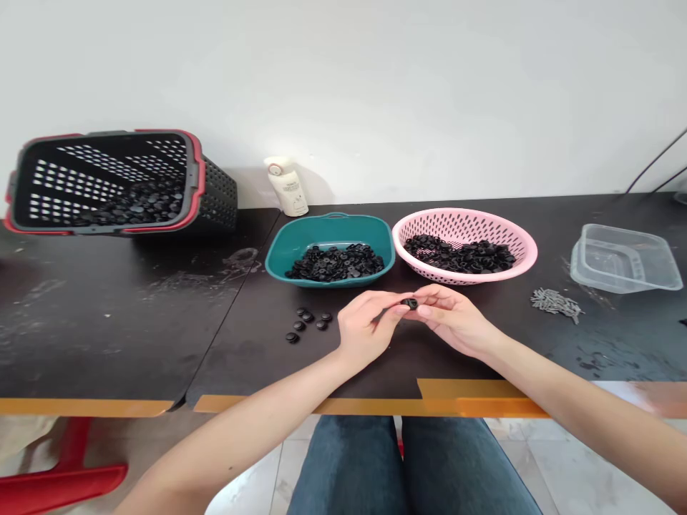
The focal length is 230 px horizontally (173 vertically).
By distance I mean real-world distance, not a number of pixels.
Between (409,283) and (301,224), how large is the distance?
0.956 ft

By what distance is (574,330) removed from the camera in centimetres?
31.9

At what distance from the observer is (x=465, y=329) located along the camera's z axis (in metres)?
0.241

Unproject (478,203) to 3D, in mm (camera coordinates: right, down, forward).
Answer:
(344, -185, 559)

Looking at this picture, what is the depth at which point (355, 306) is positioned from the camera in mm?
256

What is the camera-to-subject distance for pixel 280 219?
0.632 meters

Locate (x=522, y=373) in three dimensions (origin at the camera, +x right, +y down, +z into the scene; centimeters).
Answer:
(19.7, 16.9, 23.7)

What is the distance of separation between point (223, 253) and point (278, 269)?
210mm

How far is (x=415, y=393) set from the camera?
279mm

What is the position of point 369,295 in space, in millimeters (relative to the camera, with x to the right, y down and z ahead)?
(31, 58, 258)

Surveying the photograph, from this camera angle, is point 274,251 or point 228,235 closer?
point 274,251

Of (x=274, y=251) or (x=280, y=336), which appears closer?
(x=280, y=336)

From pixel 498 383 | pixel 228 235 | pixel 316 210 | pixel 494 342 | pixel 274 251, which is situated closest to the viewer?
pixel 494 342

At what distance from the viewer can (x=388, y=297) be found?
0.811 feet

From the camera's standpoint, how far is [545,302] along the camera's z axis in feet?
1.163

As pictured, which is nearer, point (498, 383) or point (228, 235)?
point (498, 383)

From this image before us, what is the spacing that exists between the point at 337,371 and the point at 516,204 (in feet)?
2.078

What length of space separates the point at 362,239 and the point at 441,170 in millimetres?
336

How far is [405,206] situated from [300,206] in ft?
0.958

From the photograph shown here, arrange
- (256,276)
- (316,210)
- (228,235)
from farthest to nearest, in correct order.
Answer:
(316,210) → (228,235) → (256,276)

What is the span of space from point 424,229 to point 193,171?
46.1 centimetres

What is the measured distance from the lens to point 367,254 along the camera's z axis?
0.445 meters

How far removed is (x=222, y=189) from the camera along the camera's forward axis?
0.520 metres
